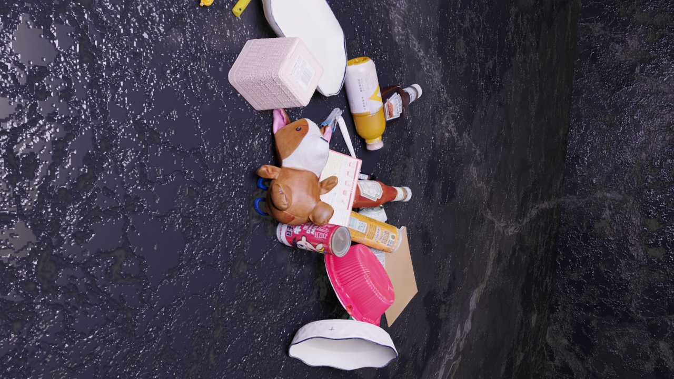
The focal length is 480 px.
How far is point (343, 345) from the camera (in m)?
0.90
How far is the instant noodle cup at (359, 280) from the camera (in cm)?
96.2
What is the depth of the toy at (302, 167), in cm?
81.7
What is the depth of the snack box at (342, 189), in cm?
93.3
